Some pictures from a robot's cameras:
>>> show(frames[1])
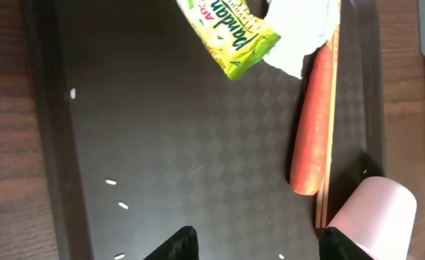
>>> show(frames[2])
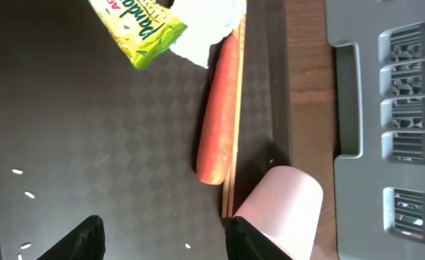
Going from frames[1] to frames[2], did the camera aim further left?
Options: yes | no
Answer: no
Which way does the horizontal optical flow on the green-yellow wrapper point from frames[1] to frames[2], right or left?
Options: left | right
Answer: left
